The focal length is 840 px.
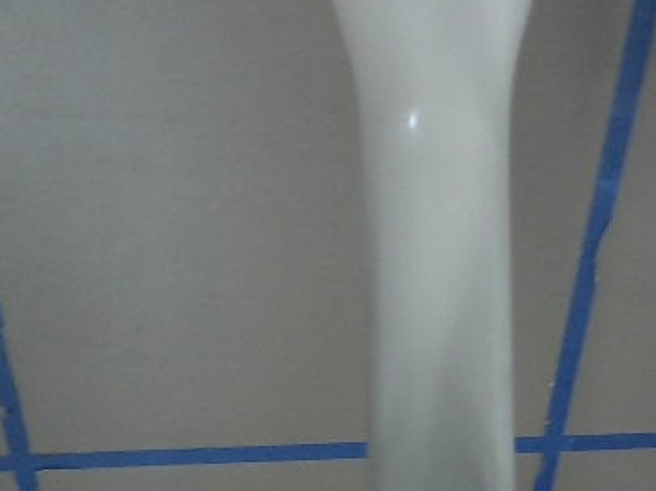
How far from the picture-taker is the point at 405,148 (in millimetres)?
121

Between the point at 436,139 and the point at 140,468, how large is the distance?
31.2 cm

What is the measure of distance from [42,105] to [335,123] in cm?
10.3

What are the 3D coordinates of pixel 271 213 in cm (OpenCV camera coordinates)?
(-2.2, -1.2, 32.7)

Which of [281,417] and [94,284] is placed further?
[281,417]

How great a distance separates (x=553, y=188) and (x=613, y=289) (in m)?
0.06

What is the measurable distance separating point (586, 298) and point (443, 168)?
253 mm

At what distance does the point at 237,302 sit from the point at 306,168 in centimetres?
6.6

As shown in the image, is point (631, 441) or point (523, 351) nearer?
point (523, 351)

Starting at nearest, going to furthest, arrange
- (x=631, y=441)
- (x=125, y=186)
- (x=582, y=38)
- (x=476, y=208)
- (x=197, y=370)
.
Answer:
1. (x=476, y=208)
2. (x=582, y=38)
3. (x=125, y=186)
4. (x=197, y=370)
5. (x=631, y=441)

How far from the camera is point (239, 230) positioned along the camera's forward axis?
0.33 meters

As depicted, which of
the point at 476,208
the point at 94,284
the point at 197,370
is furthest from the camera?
the point at 197,370

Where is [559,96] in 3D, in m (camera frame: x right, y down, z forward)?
(0.086, -0.055, 0.307)

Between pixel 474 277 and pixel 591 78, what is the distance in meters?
0.21

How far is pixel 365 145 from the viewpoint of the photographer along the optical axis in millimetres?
127

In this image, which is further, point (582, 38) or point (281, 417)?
point (281, 417)

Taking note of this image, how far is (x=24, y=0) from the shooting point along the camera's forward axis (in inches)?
11.19

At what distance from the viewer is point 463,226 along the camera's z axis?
120 millimetres

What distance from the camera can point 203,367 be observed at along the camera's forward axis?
0.36 meters

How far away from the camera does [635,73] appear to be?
0.995 feet

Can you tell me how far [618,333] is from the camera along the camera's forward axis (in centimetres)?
36.2

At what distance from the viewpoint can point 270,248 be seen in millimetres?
334

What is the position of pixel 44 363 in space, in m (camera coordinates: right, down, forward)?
(-0.119, 0.050, 0.358)
